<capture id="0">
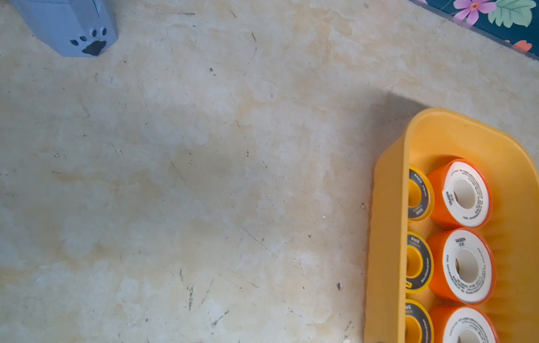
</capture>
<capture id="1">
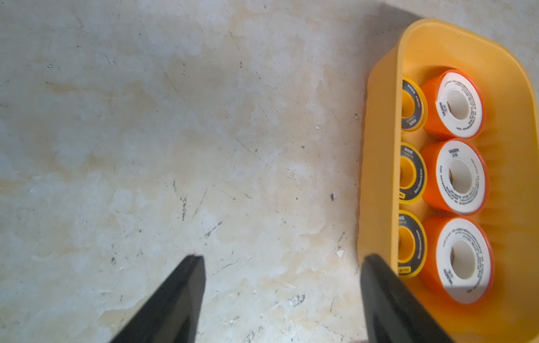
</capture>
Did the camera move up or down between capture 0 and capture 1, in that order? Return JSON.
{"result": "down"}
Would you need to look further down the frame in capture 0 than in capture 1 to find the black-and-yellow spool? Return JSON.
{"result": "yes"}
